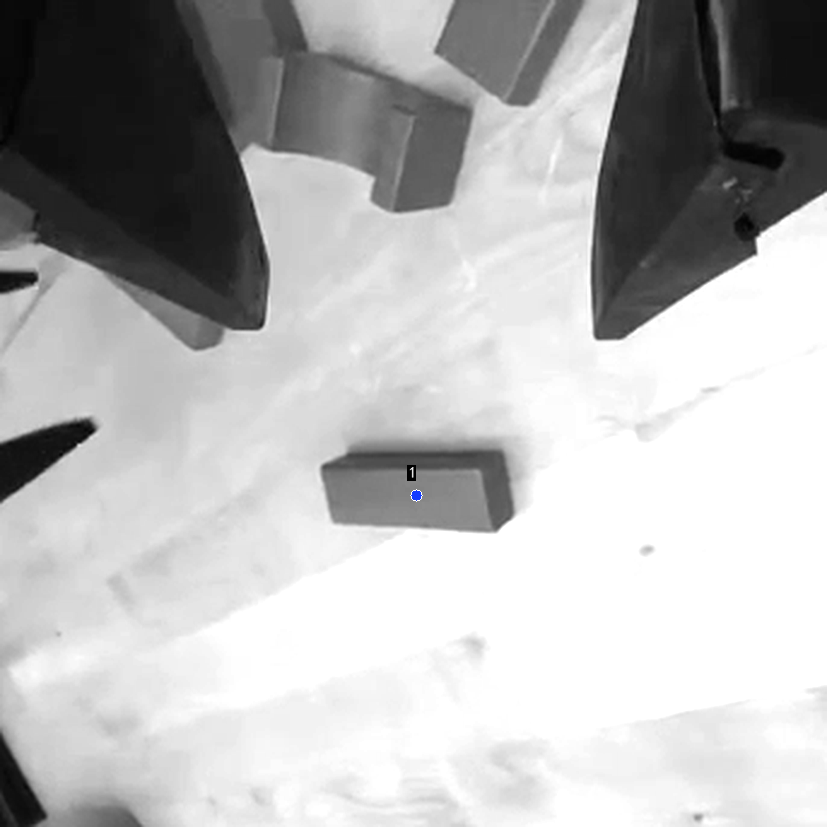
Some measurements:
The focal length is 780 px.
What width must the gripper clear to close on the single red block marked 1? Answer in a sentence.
It measures about 2.8 centimetres.

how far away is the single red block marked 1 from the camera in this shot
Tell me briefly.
Close to 28.1 centimetres.

